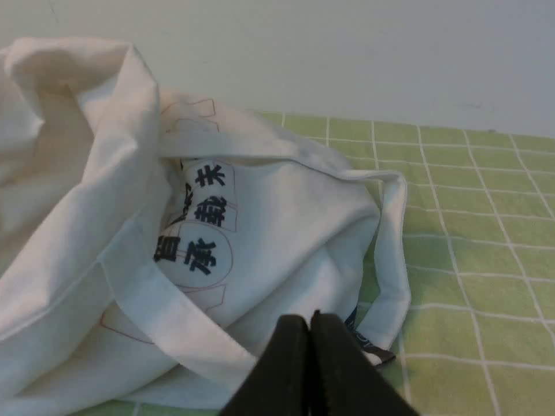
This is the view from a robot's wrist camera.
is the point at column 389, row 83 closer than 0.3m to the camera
no
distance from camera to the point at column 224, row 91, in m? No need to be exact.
It's 0.56m away.
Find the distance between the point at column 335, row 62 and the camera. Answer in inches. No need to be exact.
It's 21in away.
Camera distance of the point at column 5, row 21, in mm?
It's about 531mm away.
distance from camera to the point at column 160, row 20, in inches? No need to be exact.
Around 20in.
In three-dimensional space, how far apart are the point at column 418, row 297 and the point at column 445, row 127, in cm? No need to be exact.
Straight line: 27cm.
